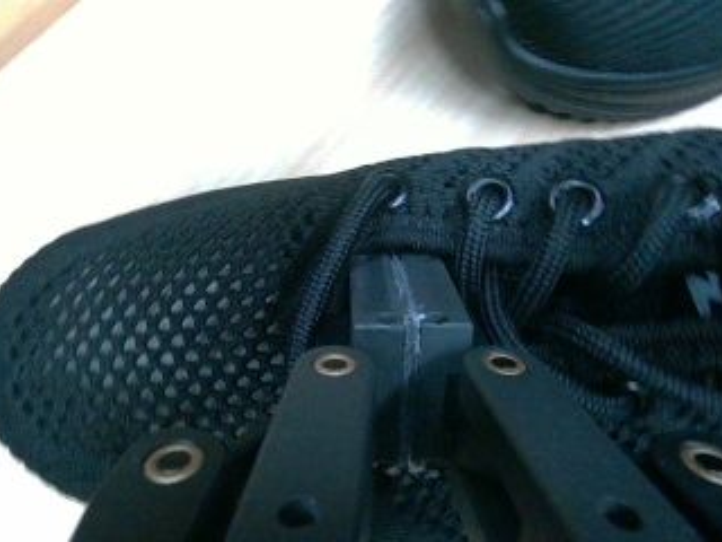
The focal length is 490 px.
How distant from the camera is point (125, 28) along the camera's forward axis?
17.1 centimetres

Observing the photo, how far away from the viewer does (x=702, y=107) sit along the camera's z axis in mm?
178

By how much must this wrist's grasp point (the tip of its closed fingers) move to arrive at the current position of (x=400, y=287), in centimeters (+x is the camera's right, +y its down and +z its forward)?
(0.1, -0.4, -2.0)

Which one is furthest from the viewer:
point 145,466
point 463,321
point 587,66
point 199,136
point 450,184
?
point 199,136

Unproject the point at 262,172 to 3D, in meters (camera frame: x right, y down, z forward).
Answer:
(-0.033, -0.033, 0.164)

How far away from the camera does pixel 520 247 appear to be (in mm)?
103

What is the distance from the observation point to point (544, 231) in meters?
0.10

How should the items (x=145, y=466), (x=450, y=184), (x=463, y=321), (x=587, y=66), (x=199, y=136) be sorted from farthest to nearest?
1. (x=199, y=136)
2. (x=587, y=66)
3. (x=450, y=184)
4. (x=463, y=321)
5. (x=145, y=466)

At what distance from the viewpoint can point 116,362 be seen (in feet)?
0.34

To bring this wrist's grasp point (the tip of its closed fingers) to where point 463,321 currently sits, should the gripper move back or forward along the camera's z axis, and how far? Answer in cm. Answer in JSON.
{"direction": "back", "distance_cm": 3.1}

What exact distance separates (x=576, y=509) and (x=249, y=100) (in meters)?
0.16

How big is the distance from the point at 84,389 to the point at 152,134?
0.09 meters

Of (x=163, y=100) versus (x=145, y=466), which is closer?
(x=145, y=466)

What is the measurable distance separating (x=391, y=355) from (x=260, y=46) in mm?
137

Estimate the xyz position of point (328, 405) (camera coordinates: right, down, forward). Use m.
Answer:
(-0.004, 0.018, 0.066)

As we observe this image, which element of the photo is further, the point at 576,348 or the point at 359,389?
the point at 576,348

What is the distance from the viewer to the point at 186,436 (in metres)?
0.06

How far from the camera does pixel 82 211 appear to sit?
158 millimetres

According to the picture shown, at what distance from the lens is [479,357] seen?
0.08m

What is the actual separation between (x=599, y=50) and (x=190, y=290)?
0.418ft

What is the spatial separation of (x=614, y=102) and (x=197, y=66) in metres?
0.14

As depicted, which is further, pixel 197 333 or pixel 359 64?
pixel 359 64

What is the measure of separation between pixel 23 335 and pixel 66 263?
0.03m

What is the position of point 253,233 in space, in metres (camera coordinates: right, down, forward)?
(-0.025, -0.008, 0.111)

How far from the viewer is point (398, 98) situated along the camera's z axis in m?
0.17

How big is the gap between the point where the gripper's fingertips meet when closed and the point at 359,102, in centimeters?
8.8

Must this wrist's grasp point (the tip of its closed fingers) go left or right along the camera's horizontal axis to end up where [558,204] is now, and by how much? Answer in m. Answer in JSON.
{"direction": "right", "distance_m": 0.035}
